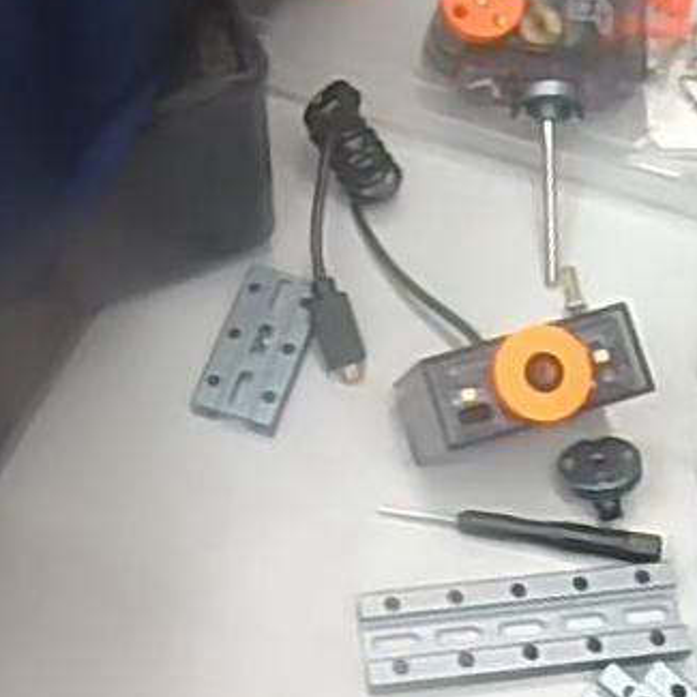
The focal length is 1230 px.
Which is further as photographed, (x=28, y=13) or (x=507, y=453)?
(x=507, y=453)

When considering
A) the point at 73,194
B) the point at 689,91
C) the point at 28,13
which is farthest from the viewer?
the point at 689,91

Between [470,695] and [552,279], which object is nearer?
[470,695]

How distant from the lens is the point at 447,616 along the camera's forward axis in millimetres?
308

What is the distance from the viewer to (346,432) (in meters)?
0.34

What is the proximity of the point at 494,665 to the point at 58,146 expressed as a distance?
158 mm

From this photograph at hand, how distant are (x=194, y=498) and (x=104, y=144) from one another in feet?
0.34

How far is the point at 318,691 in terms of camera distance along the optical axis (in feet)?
0.98

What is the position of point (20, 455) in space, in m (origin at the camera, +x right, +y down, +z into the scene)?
(-0.088, 0.029, 0.332)

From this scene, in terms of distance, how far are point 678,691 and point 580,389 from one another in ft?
0.25

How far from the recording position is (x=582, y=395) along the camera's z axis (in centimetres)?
29.7

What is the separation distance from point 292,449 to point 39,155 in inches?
4.66

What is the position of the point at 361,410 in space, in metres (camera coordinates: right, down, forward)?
(0.004, 0.017, 0.342)

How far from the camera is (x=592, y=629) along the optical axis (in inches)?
12.16

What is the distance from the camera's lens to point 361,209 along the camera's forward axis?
0.38m

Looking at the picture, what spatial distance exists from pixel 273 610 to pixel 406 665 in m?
0.04

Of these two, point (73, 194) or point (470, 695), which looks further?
point (470, 695)

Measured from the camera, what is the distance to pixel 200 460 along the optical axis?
0.33 m

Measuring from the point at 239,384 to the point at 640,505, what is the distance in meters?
0.11

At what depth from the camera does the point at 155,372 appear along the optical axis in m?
0.34

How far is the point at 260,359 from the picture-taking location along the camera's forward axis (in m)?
0.34

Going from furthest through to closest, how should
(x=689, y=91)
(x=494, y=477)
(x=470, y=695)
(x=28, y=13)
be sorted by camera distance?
(x=689, y=91), (x=494, y=477), (x=470, y=695), (x=28, y=13)

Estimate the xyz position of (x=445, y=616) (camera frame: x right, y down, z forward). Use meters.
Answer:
(0.024, 0.067, 0.308)
